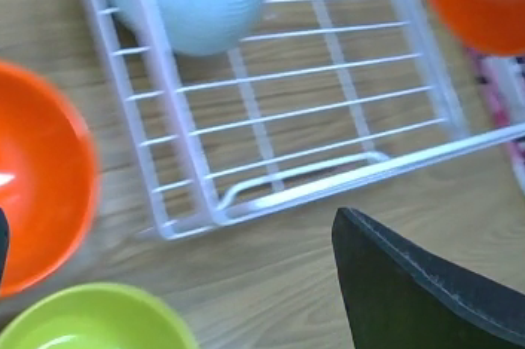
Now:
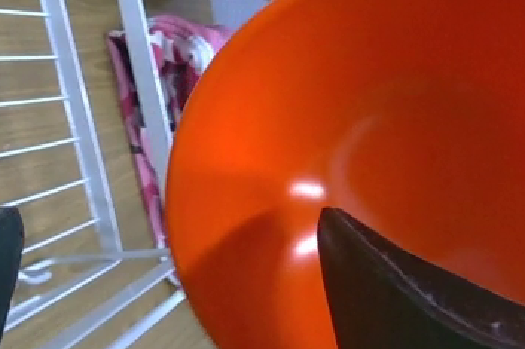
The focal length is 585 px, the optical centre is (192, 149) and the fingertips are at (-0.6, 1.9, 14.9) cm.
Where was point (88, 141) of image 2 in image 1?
[428, 58]
